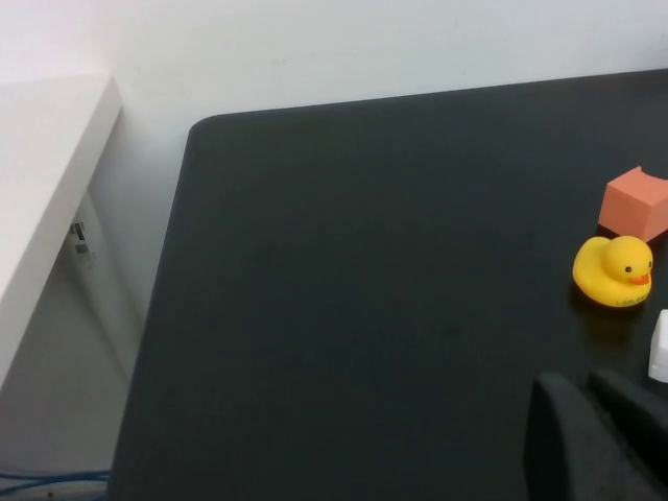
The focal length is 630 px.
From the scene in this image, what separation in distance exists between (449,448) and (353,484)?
5.8cm

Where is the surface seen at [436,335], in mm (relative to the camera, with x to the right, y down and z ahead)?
(68, 53, 427)

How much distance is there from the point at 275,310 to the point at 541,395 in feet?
1.173

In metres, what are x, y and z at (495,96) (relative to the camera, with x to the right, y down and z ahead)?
(0.176, -0.178, 0.709)

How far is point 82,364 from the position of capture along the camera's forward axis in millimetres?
966

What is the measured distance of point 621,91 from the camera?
0.693 metres

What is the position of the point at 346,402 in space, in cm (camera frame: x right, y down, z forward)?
(0.6, 8.9, 38.8)

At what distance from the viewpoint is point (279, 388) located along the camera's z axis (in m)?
0.400

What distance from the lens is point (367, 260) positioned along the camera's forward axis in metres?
0.495

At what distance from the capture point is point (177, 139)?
0.746m

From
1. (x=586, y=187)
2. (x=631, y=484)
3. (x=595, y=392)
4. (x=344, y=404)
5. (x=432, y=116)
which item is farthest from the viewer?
(x=432, y=116)

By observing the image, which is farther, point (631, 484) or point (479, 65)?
point (479, 65)

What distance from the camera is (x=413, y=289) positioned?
0.465m

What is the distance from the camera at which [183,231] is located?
545 millimetres

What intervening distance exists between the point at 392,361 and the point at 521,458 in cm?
9.9

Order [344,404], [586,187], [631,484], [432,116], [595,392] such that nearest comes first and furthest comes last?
[631,484] → [595,392] → [344,404] → [586,187] → [432,116]

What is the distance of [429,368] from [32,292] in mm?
282

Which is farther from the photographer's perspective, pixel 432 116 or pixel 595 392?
pixel 432 116

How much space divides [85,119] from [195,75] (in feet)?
0.457

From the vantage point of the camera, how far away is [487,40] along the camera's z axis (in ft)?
2.298

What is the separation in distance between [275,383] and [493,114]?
41.2 centimetres

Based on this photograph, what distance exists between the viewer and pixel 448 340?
16.65 inches
